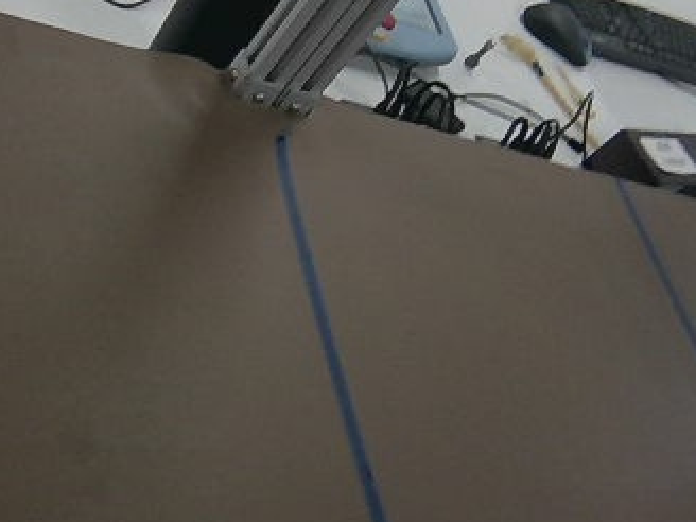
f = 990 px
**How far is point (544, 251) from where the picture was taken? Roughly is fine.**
Its depth is about 0.84 metres.

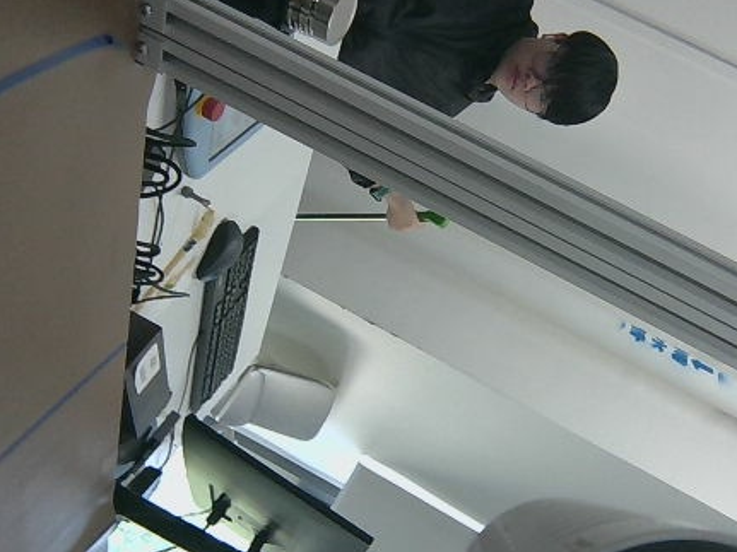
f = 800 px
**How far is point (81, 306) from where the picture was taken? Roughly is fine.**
Its depth is about 0.74 metres.

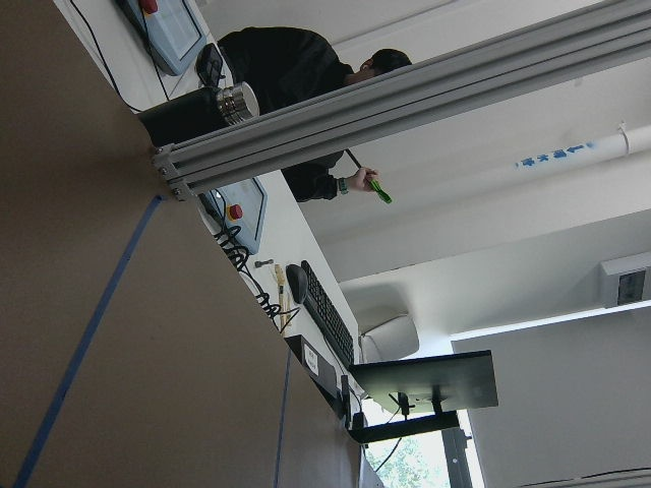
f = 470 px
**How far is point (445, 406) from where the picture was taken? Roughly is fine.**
Its depth is about 1.31 metres.

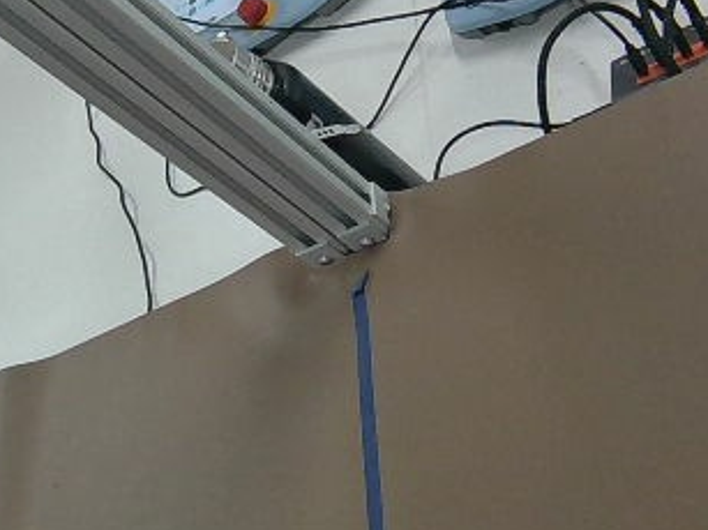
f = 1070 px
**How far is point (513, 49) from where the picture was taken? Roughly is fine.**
Its depth is about 0.84 metres.

